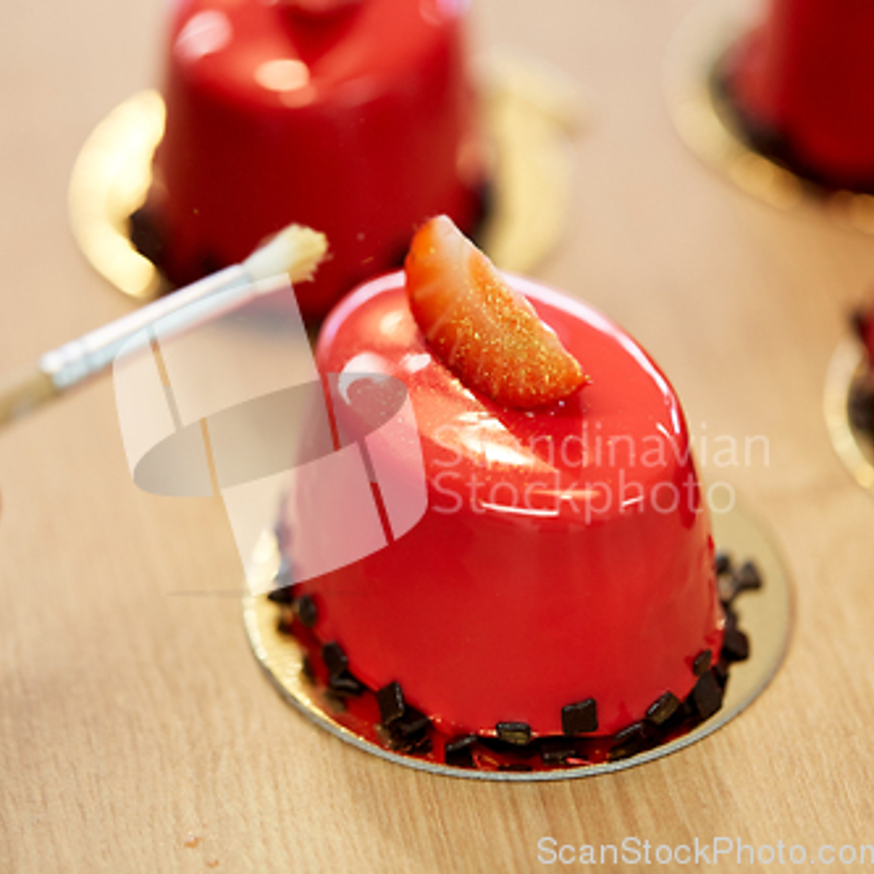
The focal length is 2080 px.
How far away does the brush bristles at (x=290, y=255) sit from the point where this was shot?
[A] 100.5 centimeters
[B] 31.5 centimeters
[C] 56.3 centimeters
[B]
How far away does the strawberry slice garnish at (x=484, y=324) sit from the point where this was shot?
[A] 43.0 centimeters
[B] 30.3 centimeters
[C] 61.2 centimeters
[B]
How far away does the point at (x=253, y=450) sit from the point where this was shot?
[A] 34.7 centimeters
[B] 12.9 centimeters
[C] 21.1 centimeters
[A]
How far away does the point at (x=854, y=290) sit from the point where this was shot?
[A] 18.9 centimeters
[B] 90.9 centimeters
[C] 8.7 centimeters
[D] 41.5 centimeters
[D]
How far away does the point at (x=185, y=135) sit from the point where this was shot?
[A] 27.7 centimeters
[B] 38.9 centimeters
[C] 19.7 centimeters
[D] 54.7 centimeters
[B]
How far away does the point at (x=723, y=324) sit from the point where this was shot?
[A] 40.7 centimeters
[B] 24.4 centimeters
[A]
